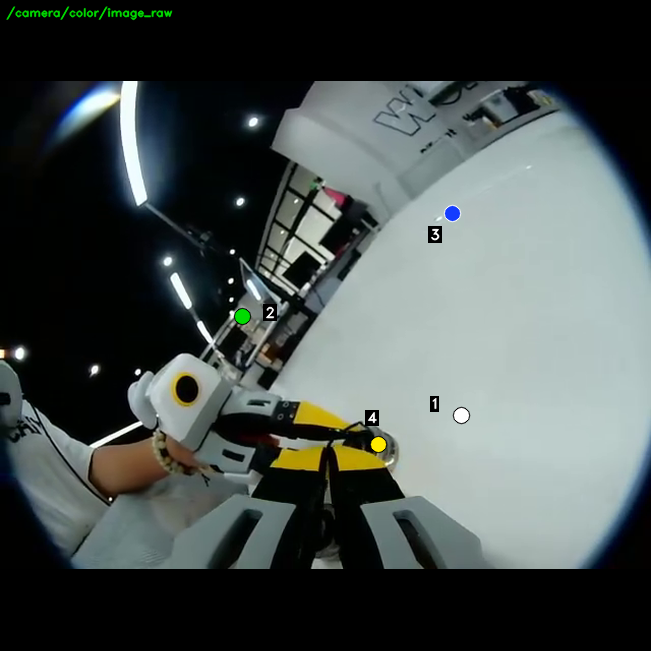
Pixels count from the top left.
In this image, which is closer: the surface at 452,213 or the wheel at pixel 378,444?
the wheel at pixel 378,444

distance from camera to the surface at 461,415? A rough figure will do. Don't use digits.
one hundred two millimetres

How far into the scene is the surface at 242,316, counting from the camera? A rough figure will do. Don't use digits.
four thousand seven hundred seventeen millimetres

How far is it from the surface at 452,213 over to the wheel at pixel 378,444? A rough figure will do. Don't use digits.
four hundred nineteen millimetres

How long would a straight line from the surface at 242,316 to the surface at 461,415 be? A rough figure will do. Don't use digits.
five thousand ninety-four millimetres

